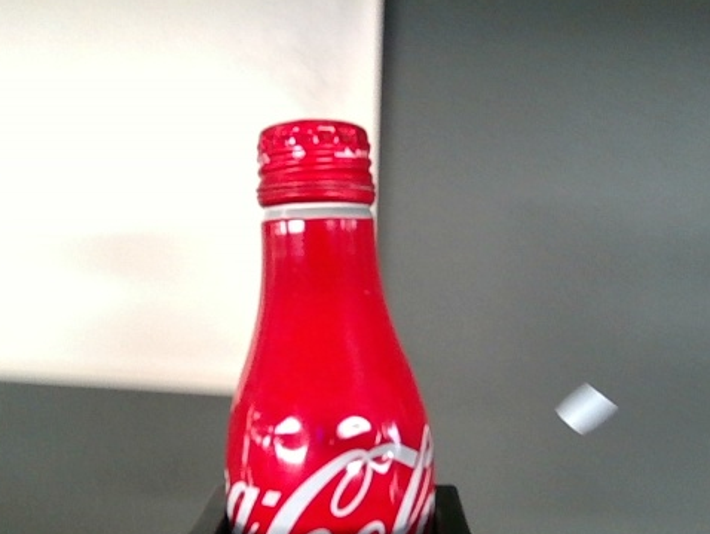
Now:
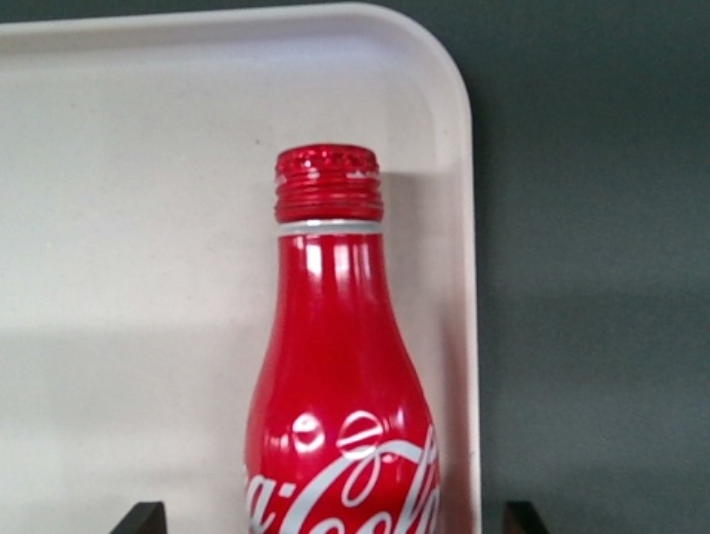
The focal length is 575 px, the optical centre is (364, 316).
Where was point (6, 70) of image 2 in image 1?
out of view
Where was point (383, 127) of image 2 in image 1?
[340, 2]
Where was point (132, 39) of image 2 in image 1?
out of view
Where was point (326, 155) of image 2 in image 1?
moved
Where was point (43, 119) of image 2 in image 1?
out of view
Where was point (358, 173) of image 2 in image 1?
moved
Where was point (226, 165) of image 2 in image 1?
[249, 20]
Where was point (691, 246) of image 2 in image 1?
[511, 88]
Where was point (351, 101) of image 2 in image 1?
out of view
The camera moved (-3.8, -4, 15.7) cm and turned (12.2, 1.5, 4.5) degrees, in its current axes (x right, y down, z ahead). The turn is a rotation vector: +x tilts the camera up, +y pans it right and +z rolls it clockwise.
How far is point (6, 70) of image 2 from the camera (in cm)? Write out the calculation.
Same point in image 1: out of view, so can't triangulate
Estimated depth ≈ 17.9 cm
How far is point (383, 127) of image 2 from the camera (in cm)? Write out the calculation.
Same point in image 1: (340, 2)
Lens distortion: small
Corrected for the turn = (340, 2) rotated by (-12.2, -1.5, -4.5) degrees = (310, 149)
Parallax in x = 310 - 383 = -73 px
Pixels from centre = 310 - 364 = -54 px
Depth = (focal length · move right - pixels from centre · move ahead) / parallax = (575 · (-3.8) - (-54) · 15.7) / (-73) = (-2185 - (-847.8)) / (-73) = -1337.2 / (-73) = 18.3 cm
